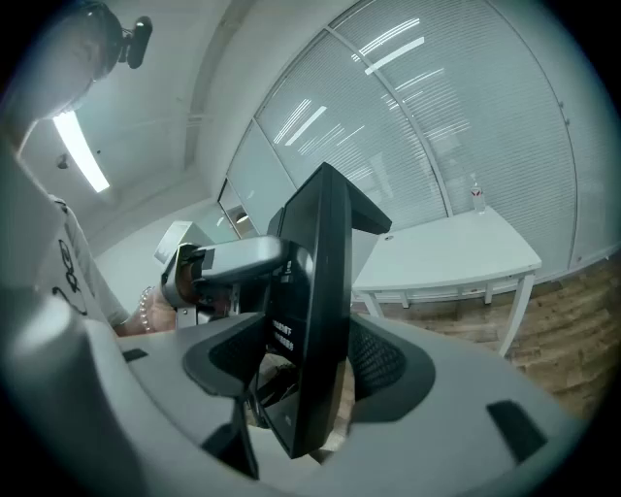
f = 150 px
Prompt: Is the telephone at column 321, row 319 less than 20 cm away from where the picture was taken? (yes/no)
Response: yes

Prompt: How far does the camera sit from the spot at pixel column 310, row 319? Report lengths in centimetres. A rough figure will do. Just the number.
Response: 9

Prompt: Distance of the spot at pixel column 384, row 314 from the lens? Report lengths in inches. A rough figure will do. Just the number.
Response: 52

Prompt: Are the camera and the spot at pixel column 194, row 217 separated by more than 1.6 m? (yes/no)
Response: yes

